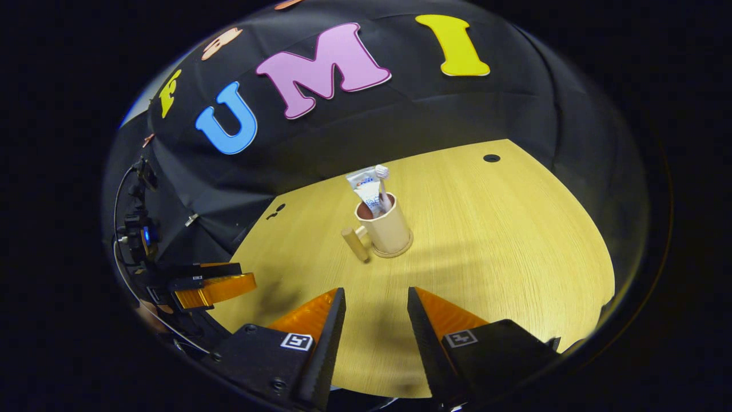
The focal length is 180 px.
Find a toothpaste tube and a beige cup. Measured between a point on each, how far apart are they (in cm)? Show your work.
Toothpaste tube: pixel (364, 181), depth ≈ 29.7 cm
Beige cup: pixel (387, 229), depth ≈ 30.2 cm
Gap across the image ≈ 9.9 cm
Depth gap = 30.2 - 29.7 = 0.5 cm
Total distance = √(gap across the image² + depth gap²) = √(9.9² + 0.5²) = 9.9 cm
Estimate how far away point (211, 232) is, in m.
0.78
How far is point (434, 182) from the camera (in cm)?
46.3
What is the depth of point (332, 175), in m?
0.71
